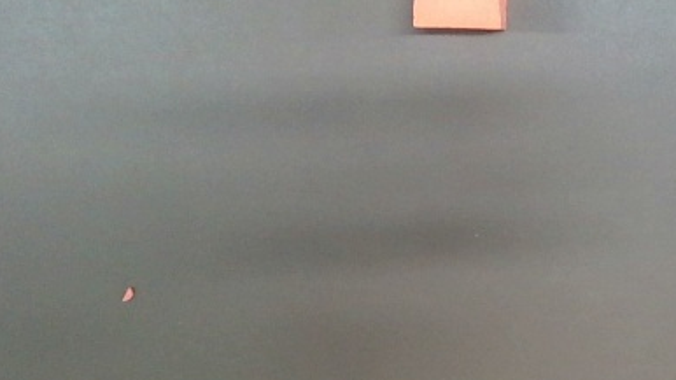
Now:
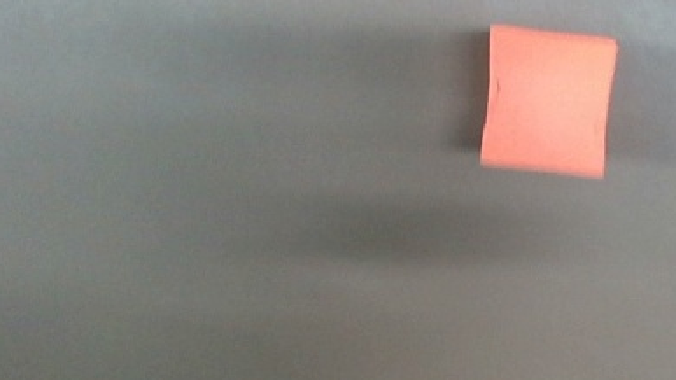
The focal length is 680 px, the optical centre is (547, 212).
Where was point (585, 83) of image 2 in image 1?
out of view
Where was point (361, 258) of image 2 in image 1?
[338, 126]
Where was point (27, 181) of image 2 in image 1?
[84, 89]
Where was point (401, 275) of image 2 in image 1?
[370, 137]
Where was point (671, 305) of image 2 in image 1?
[576, 142]
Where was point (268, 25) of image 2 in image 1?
out of view
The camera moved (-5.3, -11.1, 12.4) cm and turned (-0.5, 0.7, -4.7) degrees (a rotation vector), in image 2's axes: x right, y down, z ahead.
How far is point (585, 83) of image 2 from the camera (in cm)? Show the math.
Same point in image 1: out of view, so can't triangulate
Depth: about 32.2 cm
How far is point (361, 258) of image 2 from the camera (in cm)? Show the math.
Same point in image 1: (338, 126)
Lens distortion: small
Without the rotation = (338, 126) rotated by (0.5, -0.7, 4.7) degrees = (337, 102)
Disparity in y = 102 - 258 = -156 px
Pixels from centre = 102 - 212 = -110 px
Depth = (focal length * move down - pixels from centre * move ahead) / disparity = (680 * (-11.1) - (-110) * 12.4) / (-156) = (-7548 - (-1364)) / (-156) = -6184 / (-156) = 39.6 cm
